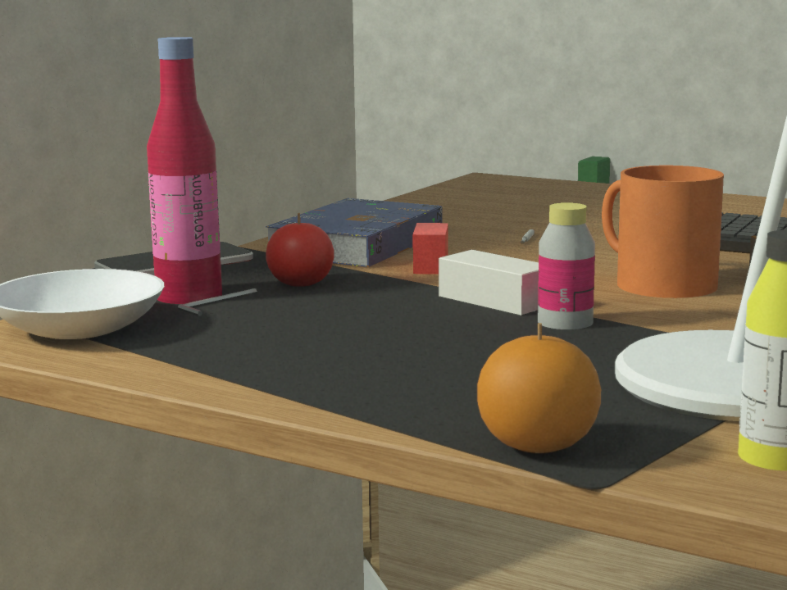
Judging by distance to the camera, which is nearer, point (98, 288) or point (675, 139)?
point (98, 288)

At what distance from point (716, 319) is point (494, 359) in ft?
1.208

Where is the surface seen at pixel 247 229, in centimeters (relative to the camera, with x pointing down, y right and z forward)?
(-8.7, -19.6, 174.6)

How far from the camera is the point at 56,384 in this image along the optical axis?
975mm

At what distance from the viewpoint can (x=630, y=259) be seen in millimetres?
1179

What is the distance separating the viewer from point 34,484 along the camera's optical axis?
4.806 feet

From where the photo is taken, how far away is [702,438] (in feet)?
2.725

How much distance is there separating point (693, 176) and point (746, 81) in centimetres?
210.0

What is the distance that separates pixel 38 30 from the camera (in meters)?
1.390

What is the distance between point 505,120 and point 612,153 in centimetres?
30.9

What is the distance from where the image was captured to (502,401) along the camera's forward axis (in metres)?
0.779

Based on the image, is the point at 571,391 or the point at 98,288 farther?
the point at 98,288

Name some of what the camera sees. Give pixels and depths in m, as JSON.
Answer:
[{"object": "mug", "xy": [666, 229], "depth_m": 1.152}, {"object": "bottle", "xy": [566, 270], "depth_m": 1.056}]

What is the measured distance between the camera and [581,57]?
11.035 feet

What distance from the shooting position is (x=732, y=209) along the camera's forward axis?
1559 millimetres

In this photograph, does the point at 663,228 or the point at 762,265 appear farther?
the point at 663,228

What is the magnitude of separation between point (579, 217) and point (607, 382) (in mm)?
172

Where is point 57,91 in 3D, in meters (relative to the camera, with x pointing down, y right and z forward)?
(-0.222, -0.366, 1.423)
